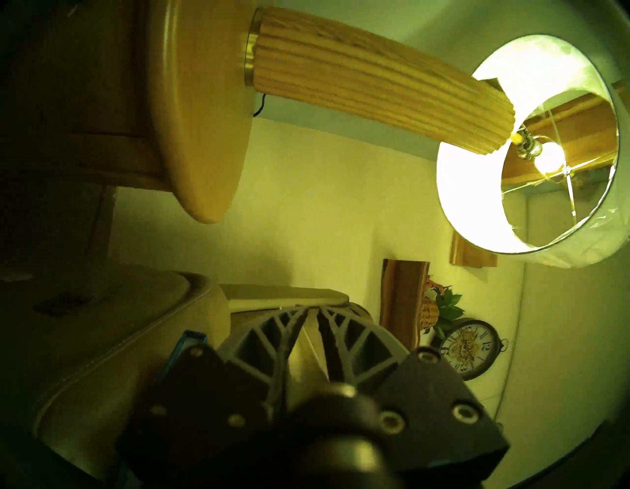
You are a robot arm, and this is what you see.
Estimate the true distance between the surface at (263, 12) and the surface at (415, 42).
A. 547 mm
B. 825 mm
A. 547 mm
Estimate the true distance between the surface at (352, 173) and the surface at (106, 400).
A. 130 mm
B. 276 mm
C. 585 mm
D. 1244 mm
D. 1244 mm
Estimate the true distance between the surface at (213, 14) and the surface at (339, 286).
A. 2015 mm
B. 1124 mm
B. 1124 mm
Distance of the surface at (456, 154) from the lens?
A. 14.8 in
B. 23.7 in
B. 23.7 in
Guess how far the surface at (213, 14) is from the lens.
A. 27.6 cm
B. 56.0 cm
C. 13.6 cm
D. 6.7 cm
C. 13.6 cm
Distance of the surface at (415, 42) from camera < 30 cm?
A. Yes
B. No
B. No
